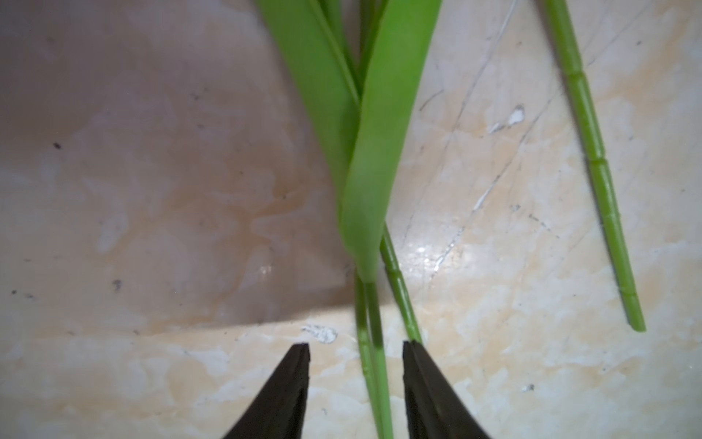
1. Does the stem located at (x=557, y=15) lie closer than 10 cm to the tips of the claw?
nope
